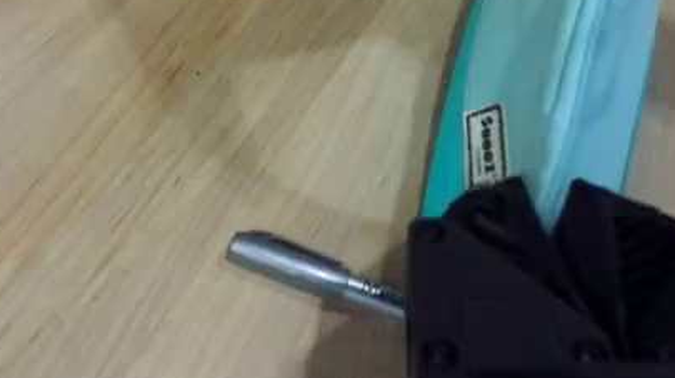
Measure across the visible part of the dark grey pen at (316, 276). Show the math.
Actual span ~ 1.5 cm
Edge pixels: (310, 293), (326, 255)
Span in pixels = sqrt((326 - 310)**2 + (293 - 255)**2) = 41 px
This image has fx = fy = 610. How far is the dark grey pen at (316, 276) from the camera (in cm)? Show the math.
Distance from the camera = focal length * actual span / span in pixels = 610 * 1.5 / 41 = 22.3 cm
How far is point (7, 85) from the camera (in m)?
0.232
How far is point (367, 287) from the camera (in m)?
0.226
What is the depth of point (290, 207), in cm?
24.1
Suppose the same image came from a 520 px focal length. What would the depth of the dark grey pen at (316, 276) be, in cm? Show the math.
Distance from the camera = focal length * actual span / span in pixels = 520 * 1.5 / 41 = 19.0 cm
